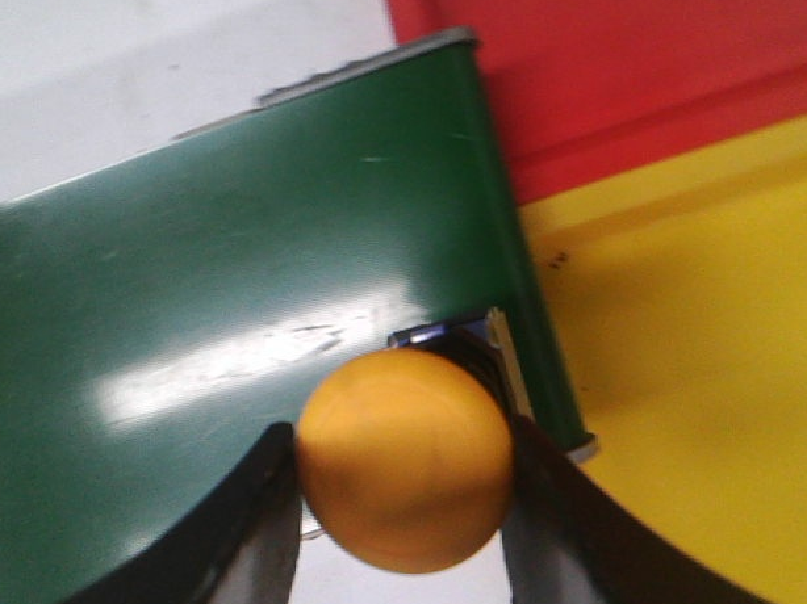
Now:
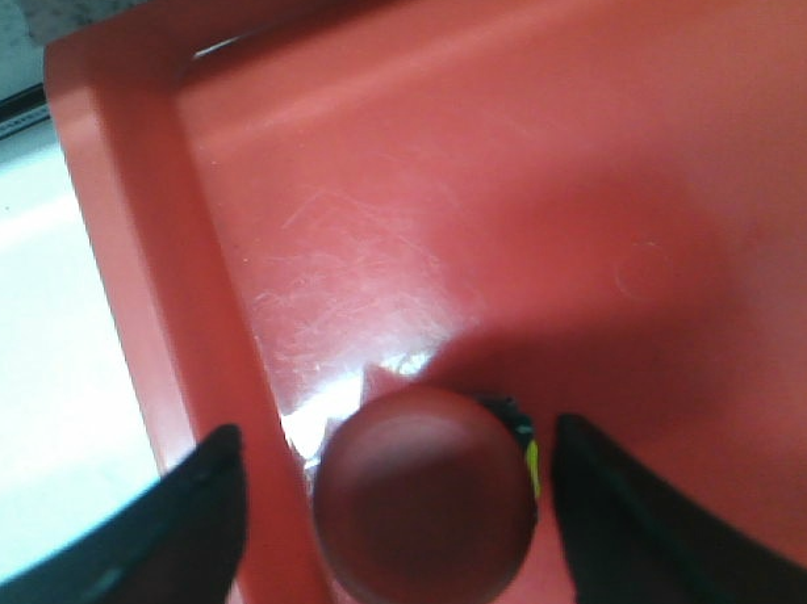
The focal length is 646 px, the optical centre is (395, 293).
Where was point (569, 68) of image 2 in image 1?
out of view
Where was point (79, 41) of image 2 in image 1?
out of view
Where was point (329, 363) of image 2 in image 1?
out of view
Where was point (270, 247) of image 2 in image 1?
out of view
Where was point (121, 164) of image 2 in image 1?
out of view
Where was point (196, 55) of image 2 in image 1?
out of view
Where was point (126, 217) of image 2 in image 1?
out of view
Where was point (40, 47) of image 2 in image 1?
out of view
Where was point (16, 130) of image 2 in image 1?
out of view
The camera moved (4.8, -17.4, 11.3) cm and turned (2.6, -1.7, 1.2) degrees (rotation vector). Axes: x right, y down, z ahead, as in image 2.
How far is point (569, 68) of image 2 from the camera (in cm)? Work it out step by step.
Match in image 1: out of view, so can't triangulate
Depth by eye ≈ 18.8 cm
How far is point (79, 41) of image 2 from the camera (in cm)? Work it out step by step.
Match in image 1: out of view, so can't triangulate
Depth by eye ≈ 16.1 cm
